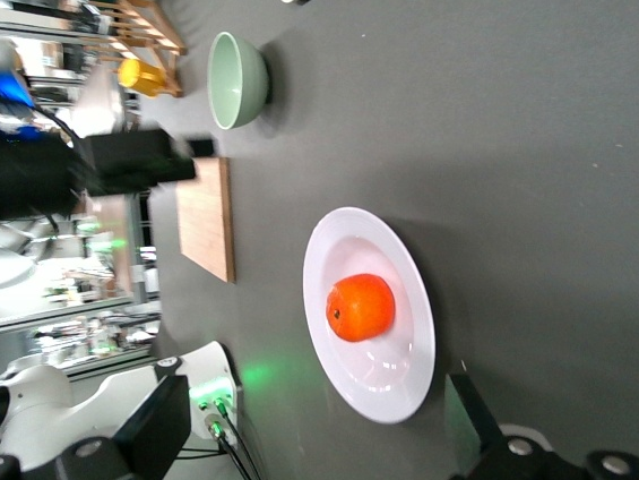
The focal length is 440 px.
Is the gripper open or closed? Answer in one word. Open
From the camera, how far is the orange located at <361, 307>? 41.9 cm
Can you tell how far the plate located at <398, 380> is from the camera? 42.2 cm
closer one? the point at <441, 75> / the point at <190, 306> the point at <441, 75>
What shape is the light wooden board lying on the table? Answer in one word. Rectangular
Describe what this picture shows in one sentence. A sideways view of a grey tabletop with an orange fruit on a white plate, a green bowl, a wooden board and a yellow mug on a wooden rack, with parts of robot arms around the edges.
